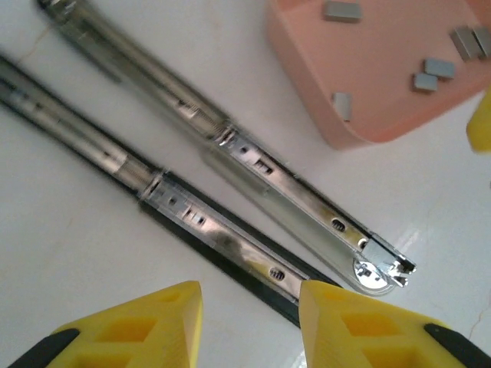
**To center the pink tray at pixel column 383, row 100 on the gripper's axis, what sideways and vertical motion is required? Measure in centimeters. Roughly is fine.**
To center the pink tray at pixel column 383, row 100 on the tool axis, the gripper moves 10 cm to the right and 3 cm up.

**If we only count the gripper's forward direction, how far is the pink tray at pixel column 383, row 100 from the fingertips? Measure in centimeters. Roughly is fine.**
16 cm in the pointing direction.

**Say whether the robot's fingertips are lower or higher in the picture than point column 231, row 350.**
In the picture, the robot's fingertips appear higher than point column 231, row 350.

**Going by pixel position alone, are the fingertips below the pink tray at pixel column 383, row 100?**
Yes.

